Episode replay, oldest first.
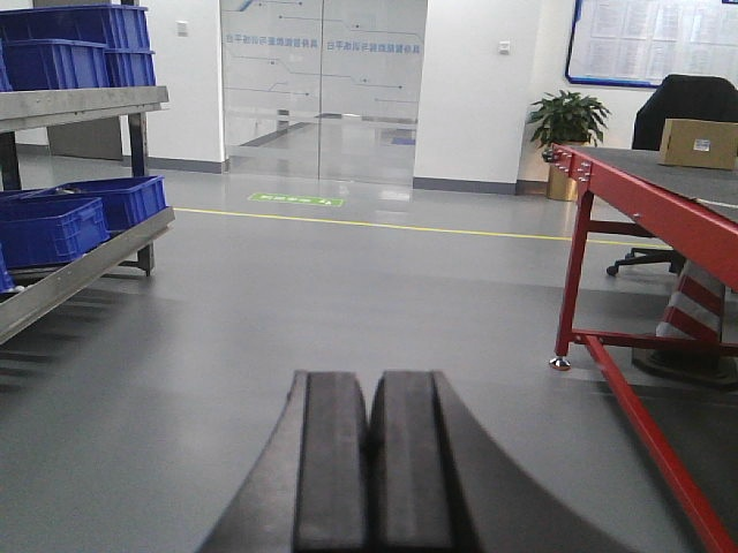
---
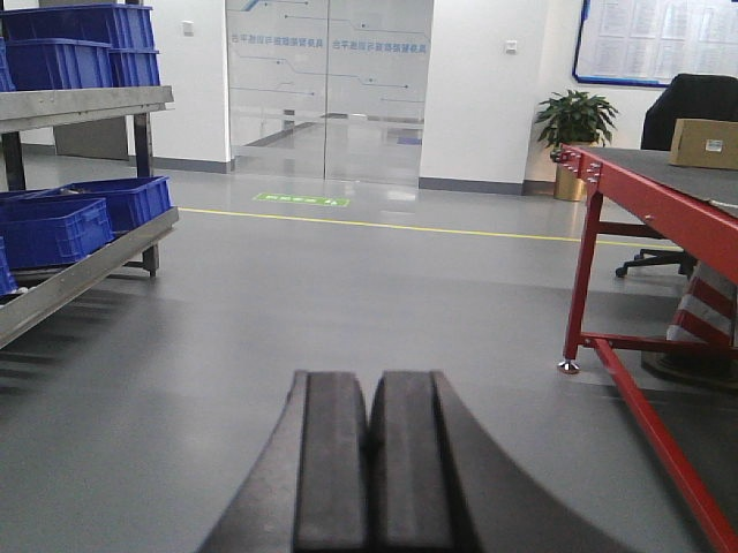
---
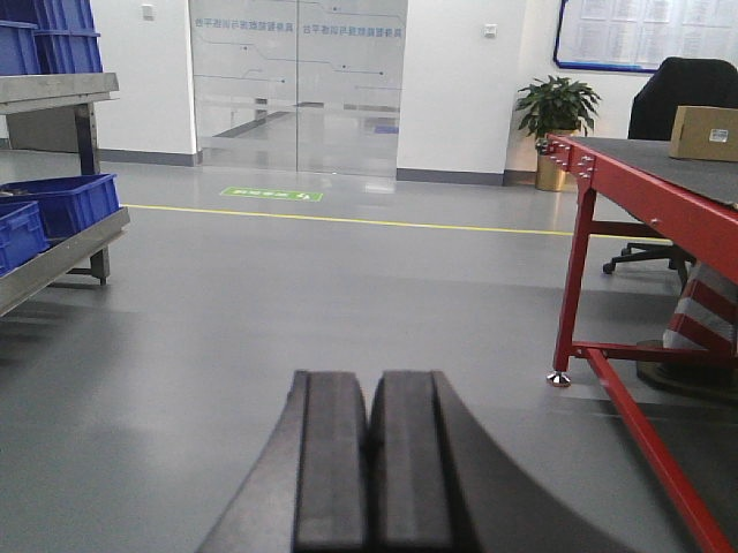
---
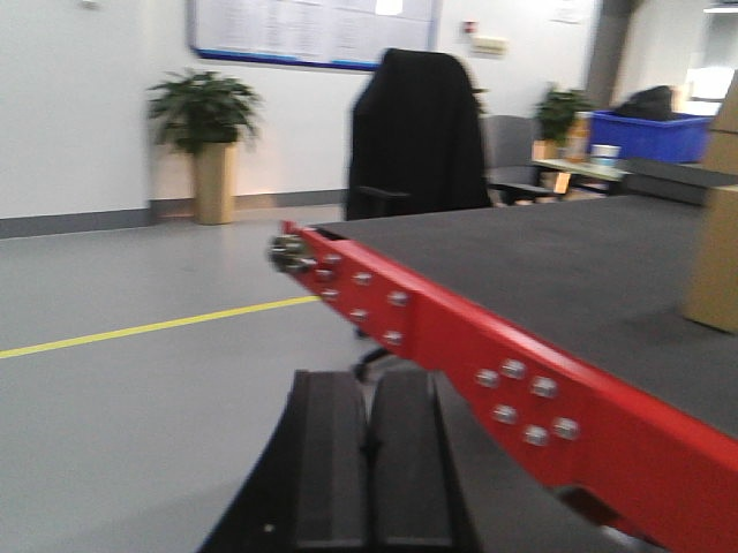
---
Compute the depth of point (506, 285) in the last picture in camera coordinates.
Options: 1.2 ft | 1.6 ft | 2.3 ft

2.3 ft

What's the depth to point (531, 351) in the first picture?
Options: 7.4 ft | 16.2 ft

7.4 ft

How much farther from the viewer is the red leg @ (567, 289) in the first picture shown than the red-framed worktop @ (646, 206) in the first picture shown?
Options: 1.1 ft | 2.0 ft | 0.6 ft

2.0 ft

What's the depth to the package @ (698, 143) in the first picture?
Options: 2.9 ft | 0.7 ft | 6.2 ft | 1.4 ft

6.2 ft

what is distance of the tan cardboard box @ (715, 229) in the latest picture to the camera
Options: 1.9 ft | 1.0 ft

1.9 ft

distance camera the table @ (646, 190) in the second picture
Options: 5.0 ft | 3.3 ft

5.0 ft

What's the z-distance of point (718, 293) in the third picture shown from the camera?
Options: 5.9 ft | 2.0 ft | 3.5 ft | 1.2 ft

5.9 ft

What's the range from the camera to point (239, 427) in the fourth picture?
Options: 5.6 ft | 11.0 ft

5.6 ft

